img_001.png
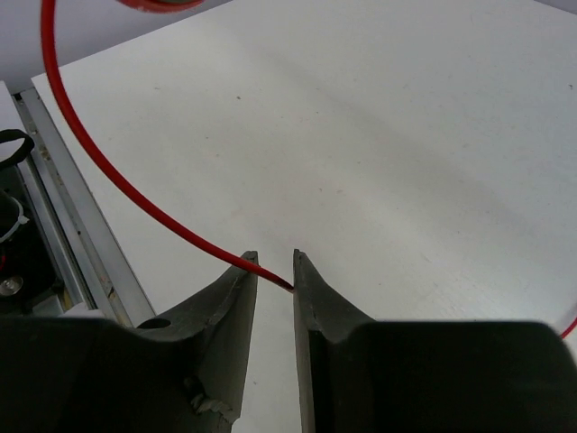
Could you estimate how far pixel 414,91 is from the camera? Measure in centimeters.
About 43.9 cm.
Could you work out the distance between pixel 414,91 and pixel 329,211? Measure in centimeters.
Best guess: 21.7 cm.
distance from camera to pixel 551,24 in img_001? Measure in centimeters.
It's about 50.6 cm away.
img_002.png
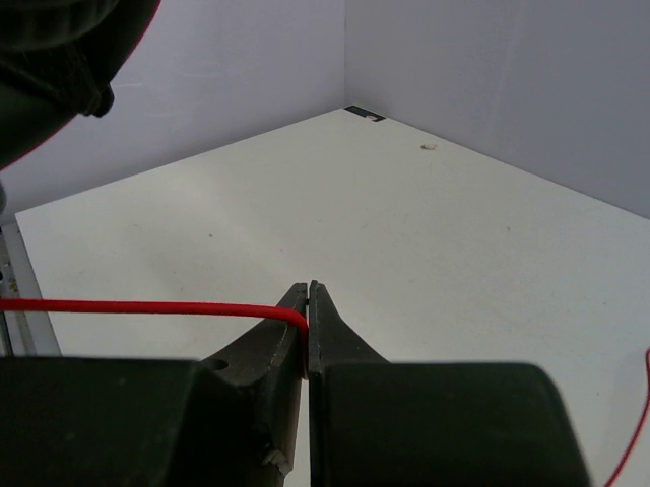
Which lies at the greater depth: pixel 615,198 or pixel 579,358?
The more distant is pixel 615,198.
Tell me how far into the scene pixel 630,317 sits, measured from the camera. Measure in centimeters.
Roughly 41.8 cm.
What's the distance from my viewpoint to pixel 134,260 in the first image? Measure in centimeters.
I'd say 32.3 cm.
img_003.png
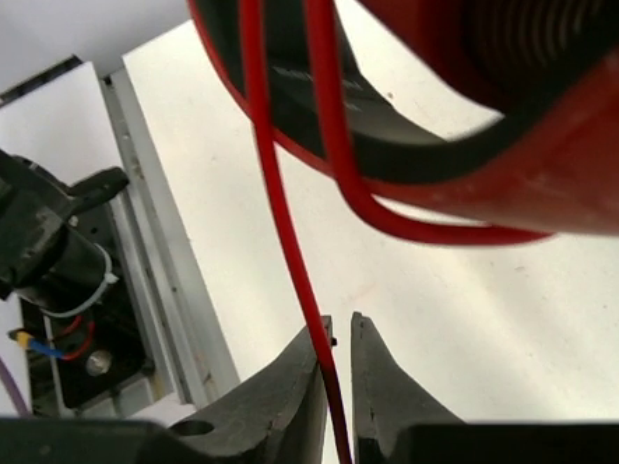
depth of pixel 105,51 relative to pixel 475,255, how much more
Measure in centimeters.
About 28.9 cm.
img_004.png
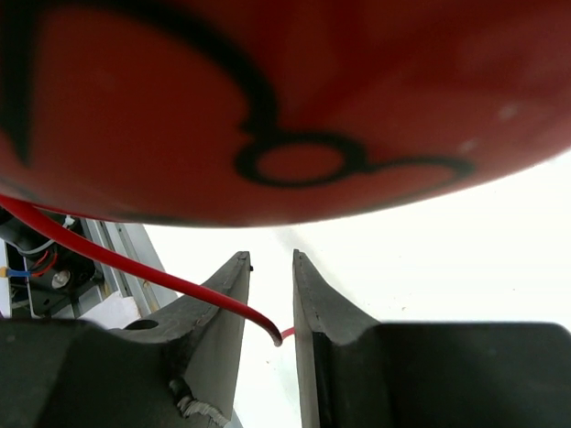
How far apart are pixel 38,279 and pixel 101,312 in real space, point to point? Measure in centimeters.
Close to 9.3 cm.
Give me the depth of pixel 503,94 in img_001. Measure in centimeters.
About 42.5 cm.
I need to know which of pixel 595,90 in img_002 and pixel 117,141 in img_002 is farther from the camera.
That would be pixel 117,141 in img_002.
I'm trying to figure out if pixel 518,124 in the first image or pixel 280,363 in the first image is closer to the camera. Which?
Pixel 280,363 in the first image is closer.
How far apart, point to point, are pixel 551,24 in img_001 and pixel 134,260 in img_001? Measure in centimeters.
About 63.9 cm apart.
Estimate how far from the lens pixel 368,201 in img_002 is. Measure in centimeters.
60.5 cm or so.
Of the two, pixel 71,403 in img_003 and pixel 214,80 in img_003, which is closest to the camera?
Should be pixel 71,403 in img_003.
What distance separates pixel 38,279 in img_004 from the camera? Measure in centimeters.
Around 35.9 cm.
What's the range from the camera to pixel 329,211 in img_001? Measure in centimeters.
The depth is 34.0 cm.
